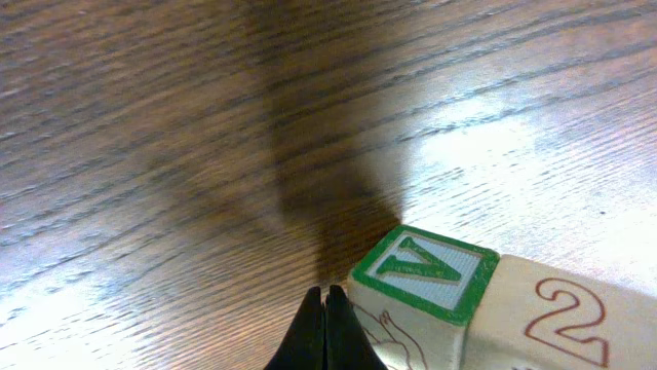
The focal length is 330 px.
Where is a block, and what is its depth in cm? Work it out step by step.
Location: (418, 281)
Opposite edges: (349, 275), (469, 320)
Apparent span = √((469 − 349)² + (320 − 275)²) = 128 px
Actual span ≈ 3.0 cm
Depth = focal length × actual span / apparent span = 330 × 3.0 / 128 = 7.7 cm
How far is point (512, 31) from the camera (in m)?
0.090
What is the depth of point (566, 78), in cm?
10.2
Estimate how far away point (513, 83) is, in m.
0.097
